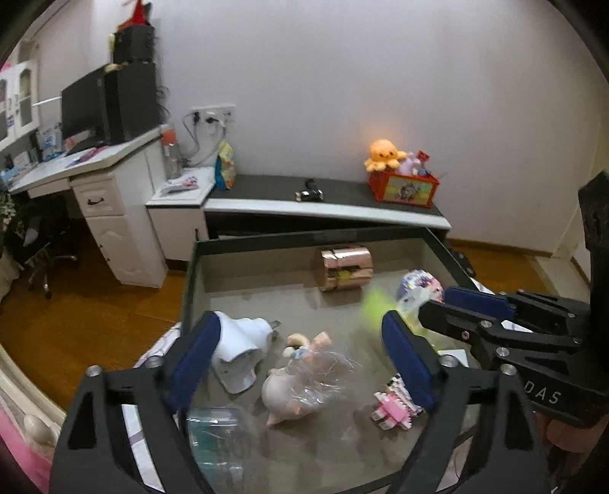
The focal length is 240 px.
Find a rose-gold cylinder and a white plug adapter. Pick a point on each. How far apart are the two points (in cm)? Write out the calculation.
Rose-gold cylinder: pixel (344, 268), depth ~ 23.0 cm
White plug adapter: pixel (239, 349), depth ~ 14.1 cm
Offset across the image ~ 9.7 cm
Depth offset = 23.0 - 14.1 = 8.9 cm
Total distance = sqrt(offset across the image**2 + depth offset**2) = sqrt(9.7**2 + 8.9**2) = 13.2 cm
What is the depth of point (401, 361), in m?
0.08
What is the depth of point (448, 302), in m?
0.15
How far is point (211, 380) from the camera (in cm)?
16.5
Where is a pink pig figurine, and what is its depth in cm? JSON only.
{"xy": [279, 397], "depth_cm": 13.2}
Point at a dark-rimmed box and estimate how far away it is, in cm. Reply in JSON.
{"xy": [312, 237], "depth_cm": 24.6}
